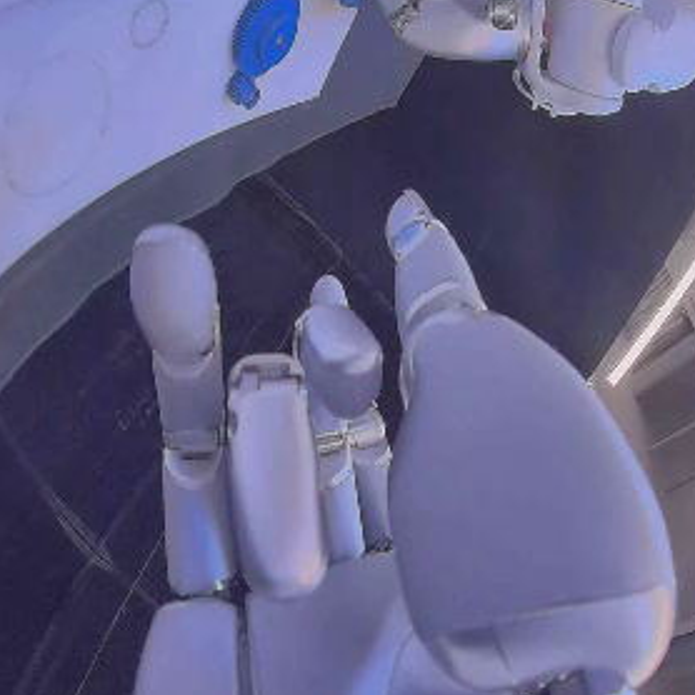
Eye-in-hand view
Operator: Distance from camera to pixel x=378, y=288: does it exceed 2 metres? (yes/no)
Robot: No
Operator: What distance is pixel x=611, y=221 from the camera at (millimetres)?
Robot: 899 millimetres
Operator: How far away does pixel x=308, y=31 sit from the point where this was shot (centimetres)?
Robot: 26.4 centimetres
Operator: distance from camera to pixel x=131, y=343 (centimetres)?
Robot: 67.5 centimetres
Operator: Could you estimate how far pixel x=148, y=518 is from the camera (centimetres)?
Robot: 60.2 centimetres
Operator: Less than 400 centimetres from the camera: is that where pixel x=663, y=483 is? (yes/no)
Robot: Yes
